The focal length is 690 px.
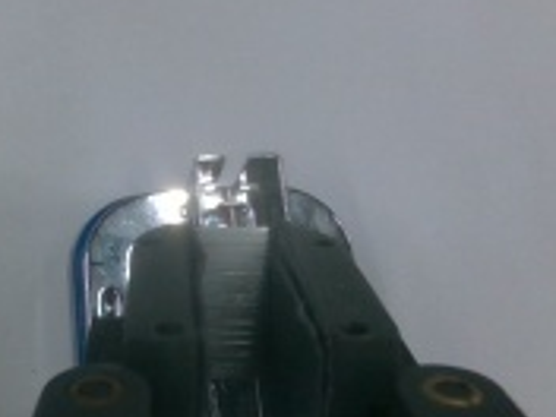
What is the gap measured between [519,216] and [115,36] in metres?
0.104

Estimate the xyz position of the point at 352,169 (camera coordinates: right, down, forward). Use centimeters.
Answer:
(1.6, -0.9, 16.4)

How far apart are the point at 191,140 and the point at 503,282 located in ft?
0.253

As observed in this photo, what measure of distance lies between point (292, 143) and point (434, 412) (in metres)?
0.103

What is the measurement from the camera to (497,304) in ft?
0.524

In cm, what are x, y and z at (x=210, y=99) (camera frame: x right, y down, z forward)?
(-1.6, -2.6, 16.3)

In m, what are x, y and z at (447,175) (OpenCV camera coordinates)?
(0.038, -0.008, 0.169)

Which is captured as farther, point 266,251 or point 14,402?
point 14,402

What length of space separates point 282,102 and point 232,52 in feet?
0.058

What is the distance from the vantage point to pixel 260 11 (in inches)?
6.88

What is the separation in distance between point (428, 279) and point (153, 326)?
0.314 ft

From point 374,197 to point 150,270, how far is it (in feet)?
0.278

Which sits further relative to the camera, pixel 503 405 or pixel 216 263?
pixel 216 263

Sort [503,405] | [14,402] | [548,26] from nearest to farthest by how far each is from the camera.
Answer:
[503,405], [14,402], [548,26]

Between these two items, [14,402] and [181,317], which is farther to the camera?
[14,402]

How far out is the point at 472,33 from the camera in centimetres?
18.6

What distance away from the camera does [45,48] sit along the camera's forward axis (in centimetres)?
15.9

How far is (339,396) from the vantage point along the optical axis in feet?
0.243

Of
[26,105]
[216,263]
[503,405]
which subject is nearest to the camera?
[503,405]

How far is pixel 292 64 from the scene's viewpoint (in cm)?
17.1

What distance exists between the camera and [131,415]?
63 millimetres

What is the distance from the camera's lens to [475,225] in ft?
0.544

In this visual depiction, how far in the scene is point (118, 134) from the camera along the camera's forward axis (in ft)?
0.508
